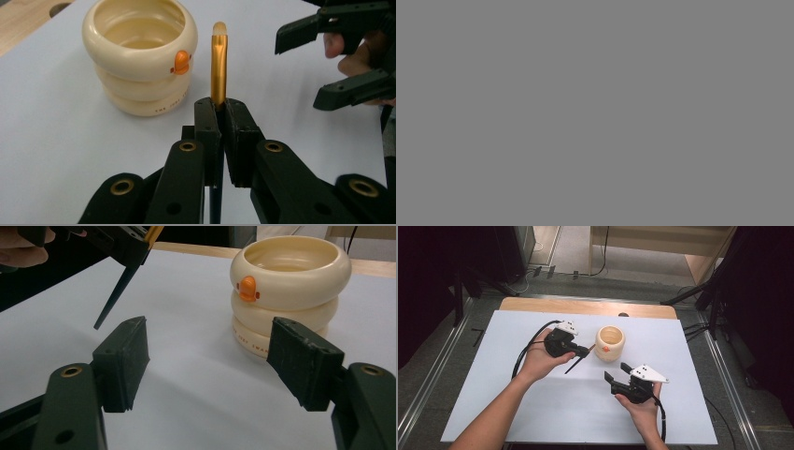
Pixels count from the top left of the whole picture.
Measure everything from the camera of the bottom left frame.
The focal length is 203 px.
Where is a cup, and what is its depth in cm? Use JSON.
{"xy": [289, 291], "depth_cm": 15.6}
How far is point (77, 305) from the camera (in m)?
0.373
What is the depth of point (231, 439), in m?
0.169
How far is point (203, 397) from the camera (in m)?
0.202
